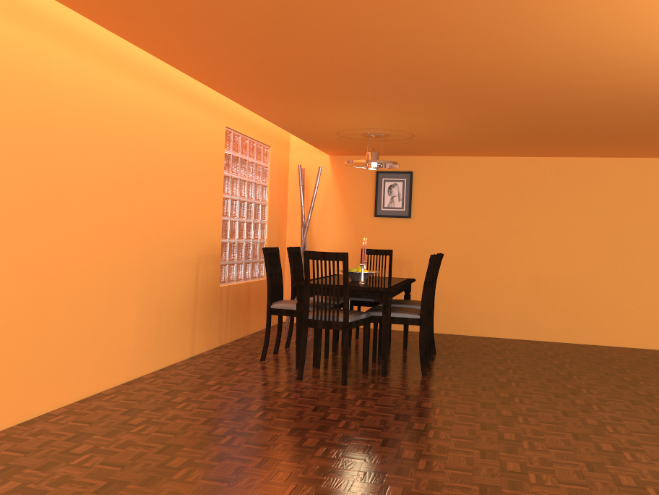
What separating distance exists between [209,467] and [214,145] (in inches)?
113

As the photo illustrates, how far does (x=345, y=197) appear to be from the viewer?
21.2ft

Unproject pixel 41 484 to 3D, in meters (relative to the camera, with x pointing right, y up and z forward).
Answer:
(-0.99, -0.81, 2.19)

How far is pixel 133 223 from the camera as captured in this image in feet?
12.2

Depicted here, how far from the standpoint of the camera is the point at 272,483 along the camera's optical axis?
2.30 metres

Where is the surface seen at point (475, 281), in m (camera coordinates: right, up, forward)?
(1.40, -0.33, 6.15)

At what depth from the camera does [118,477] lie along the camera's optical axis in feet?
7.50

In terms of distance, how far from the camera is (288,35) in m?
2.64

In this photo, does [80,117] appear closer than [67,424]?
No

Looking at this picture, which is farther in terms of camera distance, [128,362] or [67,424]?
[128,362]

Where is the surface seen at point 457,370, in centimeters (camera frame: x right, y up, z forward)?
(88, -85, 445)

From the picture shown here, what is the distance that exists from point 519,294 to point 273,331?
2.33 m

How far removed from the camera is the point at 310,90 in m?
3.64

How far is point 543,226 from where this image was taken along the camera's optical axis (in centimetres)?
600

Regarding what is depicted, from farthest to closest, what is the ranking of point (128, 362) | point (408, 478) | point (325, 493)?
point (128, 362)
point (408, 478)
point (325, 493)

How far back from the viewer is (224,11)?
239 cm

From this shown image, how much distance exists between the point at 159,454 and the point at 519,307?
4.30 m

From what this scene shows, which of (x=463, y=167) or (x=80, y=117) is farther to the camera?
(x=463, y=167)

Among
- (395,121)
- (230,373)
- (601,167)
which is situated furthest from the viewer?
(601,167)

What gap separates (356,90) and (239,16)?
4.14 ft

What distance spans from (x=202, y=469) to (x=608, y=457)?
5.57 ft

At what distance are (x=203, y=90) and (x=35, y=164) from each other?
6.12 feet

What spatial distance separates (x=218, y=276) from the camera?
4944 millimetres
